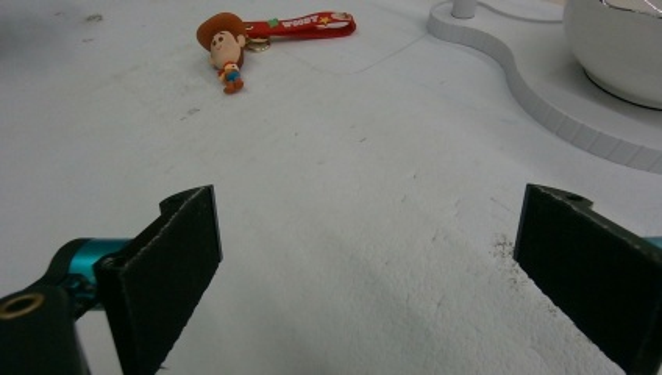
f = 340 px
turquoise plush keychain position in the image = not in the image
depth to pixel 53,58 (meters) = 0.311
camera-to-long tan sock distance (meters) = long tan sock not visible
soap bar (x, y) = no soap bar in this image
